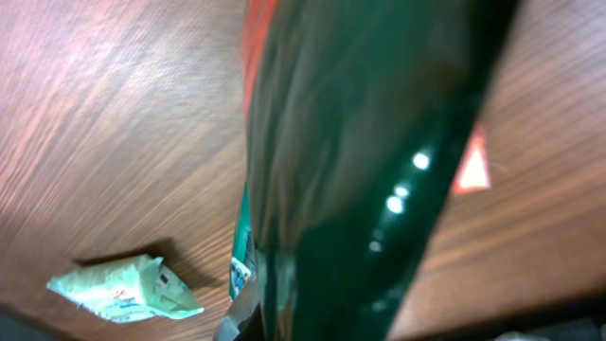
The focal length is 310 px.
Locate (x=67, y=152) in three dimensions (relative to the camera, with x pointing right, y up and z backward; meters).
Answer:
(-0.162, 0.011, -0.212)

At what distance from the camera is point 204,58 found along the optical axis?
0.162 metres

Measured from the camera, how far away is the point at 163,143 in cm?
19.8

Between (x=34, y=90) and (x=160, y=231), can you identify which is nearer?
(x=34, y=90)

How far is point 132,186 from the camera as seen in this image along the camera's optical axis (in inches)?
8.81

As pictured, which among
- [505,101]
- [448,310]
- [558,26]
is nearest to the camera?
[558,26]

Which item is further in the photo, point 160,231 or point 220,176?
point 160,231

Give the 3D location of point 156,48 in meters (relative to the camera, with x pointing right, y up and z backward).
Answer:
(-0.076, 0.064, -0.162)

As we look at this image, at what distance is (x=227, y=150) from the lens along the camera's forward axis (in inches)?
7.69

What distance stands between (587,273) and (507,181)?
0.385 feet

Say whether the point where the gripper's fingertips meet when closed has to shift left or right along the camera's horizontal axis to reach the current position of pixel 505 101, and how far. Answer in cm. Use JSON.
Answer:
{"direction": "right", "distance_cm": 10.6}

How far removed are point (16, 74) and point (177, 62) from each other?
0.103 metres

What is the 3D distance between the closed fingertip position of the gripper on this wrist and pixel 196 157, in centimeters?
13.4

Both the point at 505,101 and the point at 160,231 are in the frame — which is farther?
the point at 160,231

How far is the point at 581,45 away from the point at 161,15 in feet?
0.653

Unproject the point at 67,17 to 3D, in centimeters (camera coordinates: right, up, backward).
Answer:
(-12.1, 7.9, -15.8)

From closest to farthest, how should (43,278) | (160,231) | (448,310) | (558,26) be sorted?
(558,26), (160,231), (448,310), (43,278)

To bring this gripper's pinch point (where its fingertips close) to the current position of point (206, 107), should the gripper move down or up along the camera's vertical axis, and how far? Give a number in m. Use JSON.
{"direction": "up", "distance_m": 0.071}

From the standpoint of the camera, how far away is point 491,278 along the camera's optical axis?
0.784 feet

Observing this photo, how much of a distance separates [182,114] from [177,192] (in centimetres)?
6.6

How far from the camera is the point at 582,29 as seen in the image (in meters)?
0.135

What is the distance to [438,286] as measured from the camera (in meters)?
0.253

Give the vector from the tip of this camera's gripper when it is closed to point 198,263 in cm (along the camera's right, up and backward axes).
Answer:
(-9.0, -4.9, -17.6)

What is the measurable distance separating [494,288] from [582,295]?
65 mm

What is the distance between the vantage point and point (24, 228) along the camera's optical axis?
0.270 meters

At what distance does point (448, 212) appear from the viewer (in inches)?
8.09

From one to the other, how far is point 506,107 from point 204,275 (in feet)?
0.862
